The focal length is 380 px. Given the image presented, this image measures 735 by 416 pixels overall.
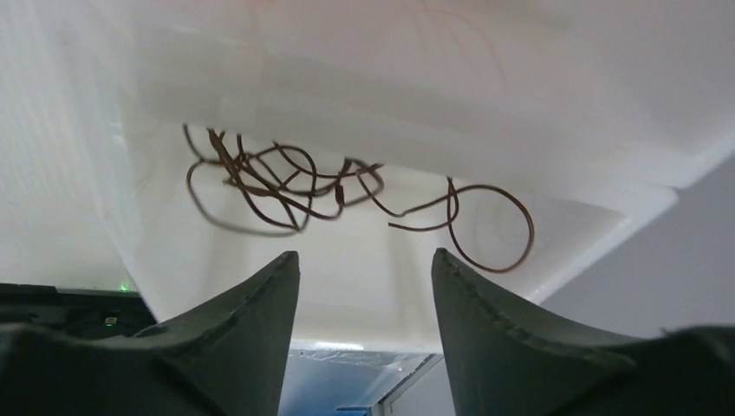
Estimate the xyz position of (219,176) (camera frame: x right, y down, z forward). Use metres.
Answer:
(-0.076, -0.017, 0.194)

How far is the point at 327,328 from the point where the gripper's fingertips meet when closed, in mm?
45

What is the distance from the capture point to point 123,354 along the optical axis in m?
0.042

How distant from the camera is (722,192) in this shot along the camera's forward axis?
0.666 feet

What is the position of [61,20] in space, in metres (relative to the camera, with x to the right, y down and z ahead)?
(-0.115, -0.071, 0.141)

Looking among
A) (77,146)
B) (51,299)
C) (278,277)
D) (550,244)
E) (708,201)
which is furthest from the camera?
(51,299)

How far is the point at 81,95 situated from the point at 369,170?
0.443 feet

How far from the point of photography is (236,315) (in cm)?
8.2

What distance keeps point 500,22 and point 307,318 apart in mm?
146

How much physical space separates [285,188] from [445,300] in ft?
0.359

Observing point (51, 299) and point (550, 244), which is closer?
point (550, 244)

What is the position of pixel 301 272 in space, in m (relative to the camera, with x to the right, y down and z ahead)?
(-0.031, 0.031, 0.181)

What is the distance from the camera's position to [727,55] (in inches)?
5.66

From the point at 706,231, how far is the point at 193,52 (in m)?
0.266

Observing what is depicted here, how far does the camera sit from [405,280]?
19.5 cm

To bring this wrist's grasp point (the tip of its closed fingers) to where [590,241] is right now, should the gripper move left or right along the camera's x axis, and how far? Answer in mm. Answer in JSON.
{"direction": "right", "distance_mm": 88}

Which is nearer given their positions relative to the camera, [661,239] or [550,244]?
[550,244]

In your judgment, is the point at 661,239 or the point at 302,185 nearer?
the point at 302,185

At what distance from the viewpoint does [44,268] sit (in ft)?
0.817

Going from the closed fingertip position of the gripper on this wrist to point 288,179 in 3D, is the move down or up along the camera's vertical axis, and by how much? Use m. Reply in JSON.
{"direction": "up", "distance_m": 0.033}

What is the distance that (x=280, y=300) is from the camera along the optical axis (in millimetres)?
115

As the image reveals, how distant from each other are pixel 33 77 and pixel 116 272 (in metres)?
0.152

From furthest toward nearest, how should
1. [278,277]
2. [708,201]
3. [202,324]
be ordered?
[708,201]
[278,277]
[202,324]

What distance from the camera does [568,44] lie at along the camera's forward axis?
0.478ft

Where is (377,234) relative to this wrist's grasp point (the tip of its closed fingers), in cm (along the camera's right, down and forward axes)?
(0.8, -0.4, 5.6)

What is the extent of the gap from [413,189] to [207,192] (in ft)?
0.362

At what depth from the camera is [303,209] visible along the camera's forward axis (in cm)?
20.0
